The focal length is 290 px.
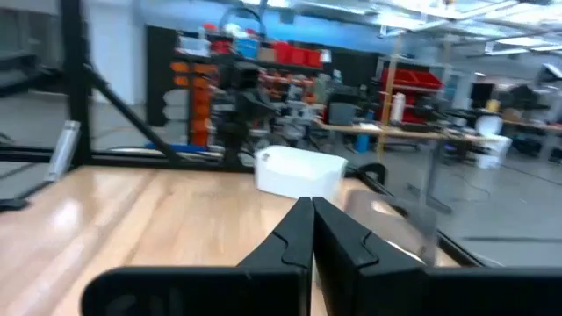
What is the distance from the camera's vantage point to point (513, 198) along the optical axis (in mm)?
3319

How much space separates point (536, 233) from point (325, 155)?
289.3cm

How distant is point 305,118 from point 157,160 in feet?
5.611

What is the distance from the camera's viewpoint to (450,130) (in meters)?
2.783

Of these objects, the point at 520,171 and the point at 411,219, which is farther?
the point at 520,171

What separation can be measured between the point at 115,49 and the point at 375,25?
14.224 ft

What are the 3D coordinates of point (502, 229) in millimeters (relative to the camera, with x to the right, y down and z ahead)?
(1956, 623, 2500)

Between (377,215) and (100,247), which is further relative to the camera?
(377,215)

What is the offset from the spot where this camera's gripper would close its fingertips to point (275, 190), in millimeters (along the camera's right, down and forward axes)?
(-28, 52, 528)

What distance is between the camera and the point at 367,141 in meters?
4.270

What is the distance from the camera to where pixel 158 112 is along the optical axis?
175.73 inches

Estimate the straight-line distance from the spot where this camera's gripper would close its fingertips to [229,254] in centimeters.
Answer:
34.0

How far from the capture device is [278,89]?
2315mm

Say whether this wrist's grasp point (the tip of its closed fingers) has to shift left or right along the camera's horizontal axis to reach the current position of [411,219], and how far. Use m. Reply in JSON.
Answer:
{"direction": "right", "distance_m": 0.199}

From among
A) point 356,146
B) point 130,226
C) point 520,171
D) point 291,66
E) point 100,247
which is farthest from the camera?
point 520,171

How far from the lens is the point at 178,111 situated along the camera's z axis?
276.9 centimetres

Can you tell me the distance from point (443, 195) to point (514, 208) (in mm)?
710

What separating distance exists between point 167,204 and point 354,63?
4.209 metres

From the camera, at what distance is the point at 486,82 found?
14.883ft

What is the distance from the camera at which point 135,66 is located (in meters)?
4.641

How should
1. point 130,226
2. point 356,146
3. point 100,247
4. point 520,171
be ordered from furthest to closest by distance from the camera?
point 520,171 > point 356,146 > point 130,226 > point 100,247

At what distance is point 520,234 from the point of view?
244.1cm

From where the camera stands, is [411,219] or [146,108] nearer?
[411,219]

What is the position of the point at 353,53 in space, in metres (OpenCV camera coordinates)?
(1.045, -1.574, 4.207)

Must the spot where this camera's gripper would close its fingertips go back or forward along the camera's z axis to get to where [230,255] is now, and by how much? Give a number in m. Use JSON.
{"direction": "forward", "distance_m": 0.301}

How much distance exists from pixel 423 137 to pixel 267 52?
157.0 centimetres

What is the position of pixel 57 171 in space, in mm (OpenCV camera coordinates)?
(-482, 26, 599)
